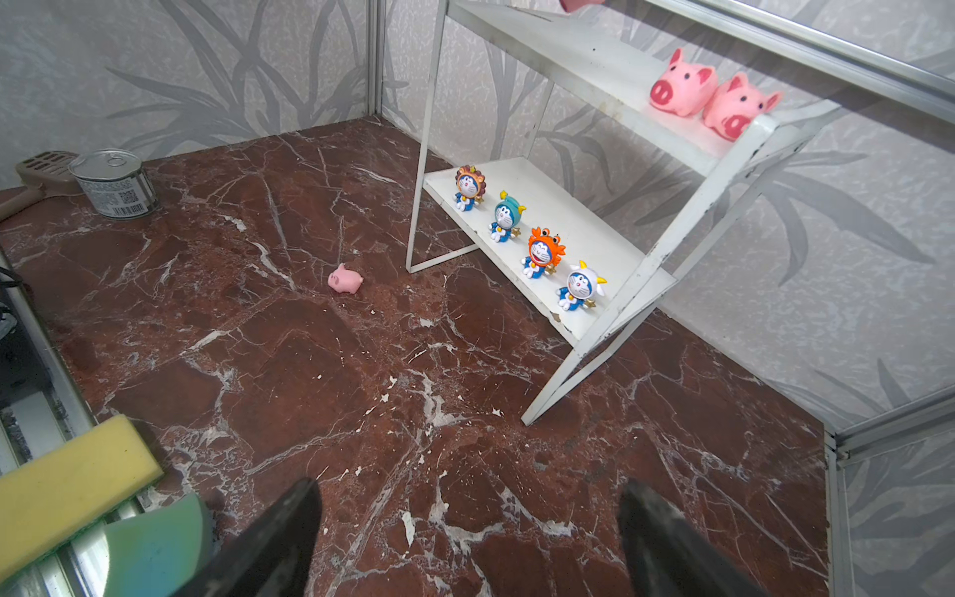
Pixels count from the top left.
**Question:** If the robot pushed the yellow sponge sideways toward the pig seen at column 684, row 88, would it push to the left or right, as seen by the camera?
**Answer:** right

**Question:** If you pull the yellow sponge toward the centre of the photo, on which side of it are you, right or left?
**Answer:** right

**Question:** Scanning this photo from bottom to top, which do you reach first, the pig or the yellow sponge?
**Answer:** the yellow sponge

**Question:** The pig lands on which side, right or left, if the image is flipped side-to-side?
**Answer:** left

